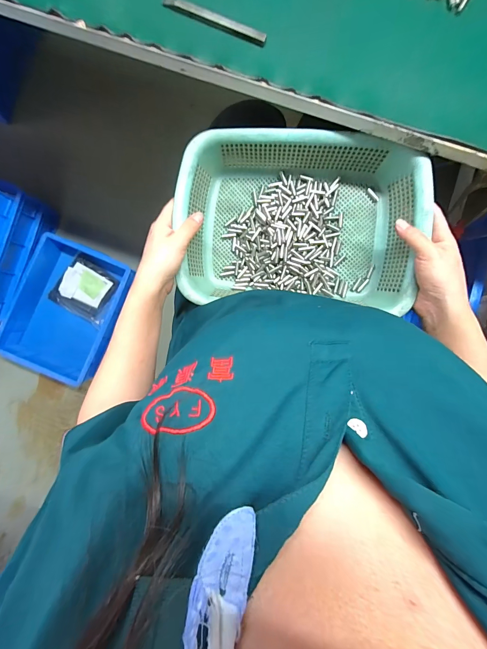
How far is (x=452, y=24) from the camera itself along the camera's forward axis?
320 millimetres

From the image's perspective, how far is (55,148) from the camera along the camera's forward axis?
1053mm

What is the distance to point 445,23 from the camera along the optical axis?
320mm

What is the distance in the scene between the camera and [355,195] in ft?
1.37

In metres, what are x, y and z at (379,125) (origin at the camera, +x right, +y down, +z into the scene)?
(0.149, -0.220, 0.322)

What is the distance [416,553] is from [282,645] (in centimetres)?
6.9

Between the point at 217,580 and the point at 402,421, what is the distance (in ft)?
0.42

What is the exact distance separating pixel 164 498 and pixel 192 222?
30.2 centimetres

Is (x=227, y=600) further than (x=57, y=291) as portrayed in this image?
No

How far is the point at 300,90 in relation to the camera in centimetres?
31.1

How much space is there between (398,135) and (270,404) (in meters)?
0.33

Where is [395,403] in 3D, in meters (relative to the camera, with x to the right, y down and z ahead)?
(0.092, 0.047, 0.194)

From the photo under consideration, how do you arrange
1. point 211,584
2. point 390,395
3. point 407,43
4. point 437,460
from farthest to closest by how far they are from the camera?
point 407,43, point 390,395, point 437,460, point 211,584

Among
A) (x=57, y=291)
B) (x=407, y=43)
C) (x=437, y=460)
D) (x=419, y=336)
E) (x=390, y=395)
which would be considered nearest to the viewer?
(x=437, y=460)

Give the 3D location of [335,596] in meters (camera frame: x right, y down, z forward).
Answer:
(0.038, 0.114, 0.140)

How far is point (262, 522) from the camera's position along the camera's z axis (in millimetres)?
138

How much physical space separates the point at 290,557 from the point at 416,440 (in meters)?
0.09

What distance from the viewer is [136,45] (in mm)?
307

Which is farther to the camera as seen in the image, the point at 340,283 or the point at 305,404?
the point at 340,283

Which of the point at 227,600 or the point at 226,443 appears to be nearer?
the point at 227,600

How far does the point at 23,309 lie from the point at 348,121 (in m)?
1.07

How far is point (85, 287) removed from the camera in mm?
1001

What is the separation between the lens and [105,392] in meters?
0.36
